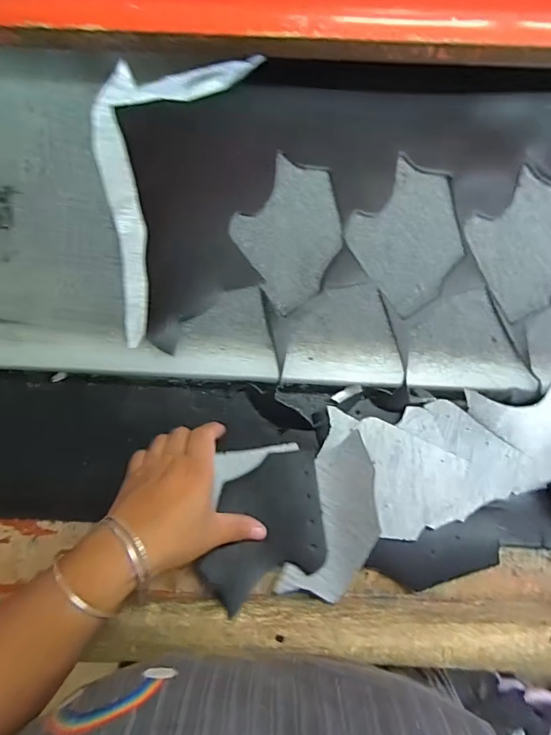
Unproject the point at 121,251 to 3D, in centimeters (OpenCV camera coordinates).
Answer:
(-14.7, -11.1, 43.4)

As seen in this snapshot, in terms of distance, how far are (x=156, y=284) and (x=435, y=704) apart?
377 mm

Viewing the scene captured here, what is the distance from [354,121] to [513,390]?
30.5cm

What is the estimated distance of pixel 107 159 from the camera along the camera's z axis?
445 mm

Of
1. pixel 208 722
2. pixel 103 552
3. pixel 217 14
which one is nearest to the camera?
pixel 208 722

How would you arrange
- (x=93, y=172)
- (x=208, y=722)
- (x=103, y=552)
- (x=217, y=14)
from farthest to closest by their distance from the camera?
(x=93, y=172)
(x=217, y=14)
(x=103, y=552)
(x=208, y=722)

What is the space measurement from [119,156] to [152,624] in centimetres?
42.5

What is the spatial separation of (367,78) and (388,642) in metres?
0.533

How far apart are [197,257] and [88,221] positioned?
0.111 meters

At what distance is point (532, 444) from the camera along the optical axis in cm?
43.0

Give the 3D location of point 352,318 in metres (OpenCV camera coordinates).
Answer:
(0.073, -0.046, 0.430)

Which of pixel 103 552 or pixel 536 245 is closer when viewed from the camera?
pixel 103 552

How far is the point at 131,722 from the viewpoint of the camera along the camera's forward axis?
20.7 centimetres

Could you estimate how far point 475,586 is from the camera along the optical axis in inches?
16.27

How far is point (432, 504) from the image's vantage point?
0.417m

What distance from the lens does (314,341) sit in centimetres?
42.8

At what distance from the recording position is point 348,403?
0.449m

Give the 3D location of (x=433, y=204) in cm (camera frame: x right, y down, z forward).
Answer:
(15.5, -16.0, 44.6)

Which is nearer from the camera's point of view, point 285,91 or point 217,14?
point 217,14

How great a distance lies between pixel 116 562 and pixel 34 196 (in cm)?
34.3

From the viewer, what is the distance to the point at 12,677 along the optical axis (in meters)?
0.269

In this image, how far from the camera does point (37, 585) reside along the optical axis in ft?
0.989

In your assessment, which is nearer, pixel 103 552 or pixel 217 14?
pixel 103 552
